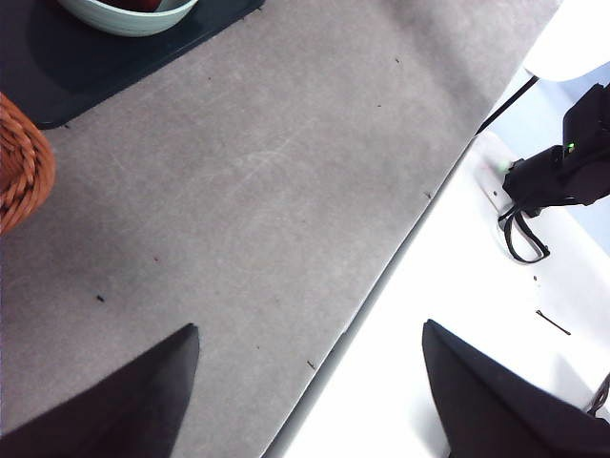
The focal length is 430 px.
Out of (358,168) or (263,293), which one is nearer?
(263,293)

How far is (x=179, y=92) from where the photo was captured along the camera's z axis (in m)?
0.350

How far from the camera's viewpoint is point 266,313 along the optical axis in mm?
332

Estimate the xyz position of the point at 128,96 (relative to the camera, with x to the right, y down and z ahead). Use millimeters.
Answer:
(-139, -100, 329)

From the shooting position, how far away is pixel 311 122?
15.96 inches

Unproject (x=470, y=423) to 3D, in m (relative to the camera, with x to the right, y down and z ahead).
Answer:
(0.033, 0.041, 0.092)

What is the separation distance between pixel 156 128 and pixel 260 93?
10.1 centimetres

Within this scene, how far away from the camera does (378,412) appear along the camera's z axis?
13.86 inches

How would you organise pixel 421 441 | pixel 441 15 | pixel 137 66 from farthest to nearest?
pixel 441 15
pixel 421 441
pixel 137 66

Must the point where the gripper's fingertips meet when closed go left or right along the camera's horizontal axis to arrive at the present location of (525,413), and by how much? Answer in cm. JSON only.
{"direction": "right", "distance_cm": 3.6}

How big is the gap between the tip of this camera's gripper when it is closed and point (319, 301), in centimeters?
23.5

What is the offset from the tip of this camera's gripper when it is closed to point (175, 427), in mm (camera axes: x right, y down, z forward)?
(-34, 19, -17)

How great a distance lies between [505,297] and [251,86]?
1.101 ft

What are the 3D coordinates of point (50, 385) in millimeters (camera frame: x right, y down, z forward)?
(-155, 92, 256)

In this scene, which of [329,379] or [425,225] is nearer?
[329,379]

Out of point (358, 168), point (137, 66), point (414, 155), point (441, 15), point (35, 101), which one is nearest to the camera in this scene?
point (35, 101)

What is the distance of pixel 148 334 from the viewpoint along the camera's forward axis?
28.9cm

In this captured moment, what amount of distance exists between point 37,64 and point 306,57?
0.752 ft

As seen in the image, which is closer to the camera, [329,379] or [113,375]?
[113,375]

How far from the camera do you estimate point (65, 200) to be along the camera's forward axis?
0.288 meters

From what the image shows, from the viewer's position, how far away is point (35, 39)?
0.305m

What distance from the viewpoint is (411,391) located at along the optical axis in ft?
1.222

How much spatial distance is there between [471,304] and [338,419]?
0.607 feet

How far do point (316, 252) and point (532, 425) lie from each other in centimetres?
29.9

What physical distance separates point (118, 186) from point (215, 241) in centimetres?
7.8

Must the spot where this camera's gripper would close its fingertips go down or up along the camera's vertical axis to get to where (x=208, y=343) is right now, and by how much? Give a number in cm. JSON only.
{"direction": "down", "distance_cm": 5.0}

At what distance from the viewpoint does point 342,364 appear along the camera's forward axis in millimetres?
350
